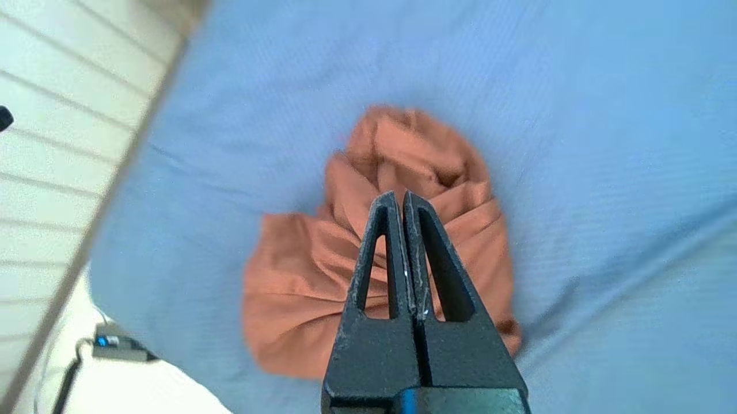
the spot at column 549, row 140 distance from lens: 14.0 inches
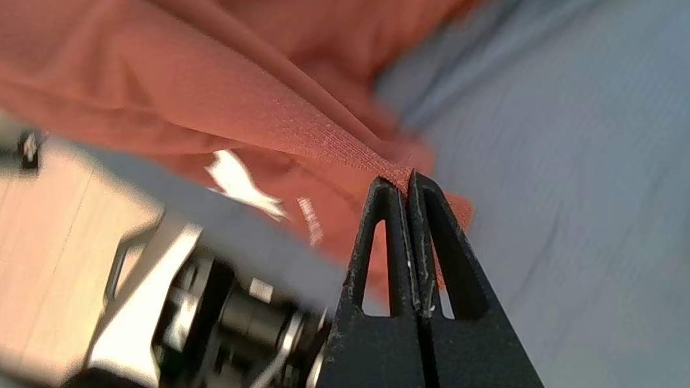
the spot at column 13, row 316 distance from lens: 51.9 inches
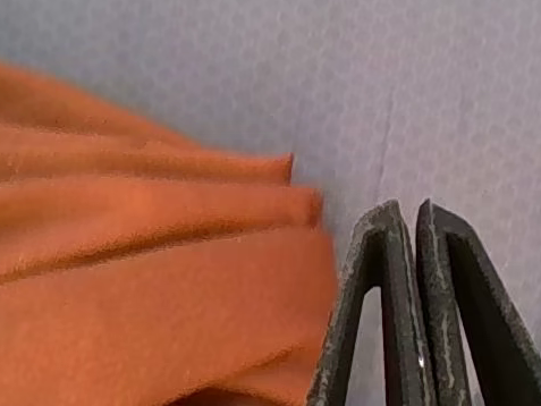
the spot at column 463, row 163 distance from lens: 10.4 inches
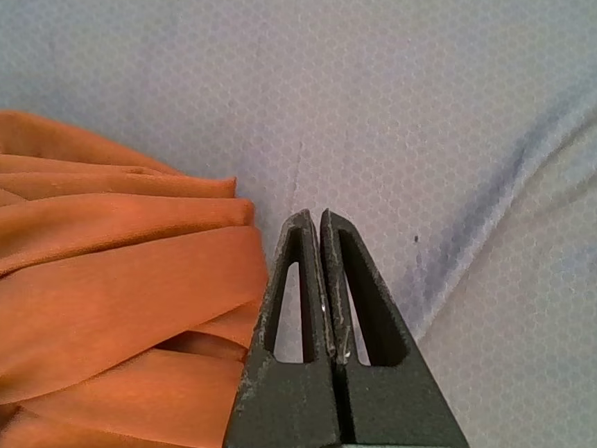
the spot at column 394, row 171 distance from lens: 10.2 inches
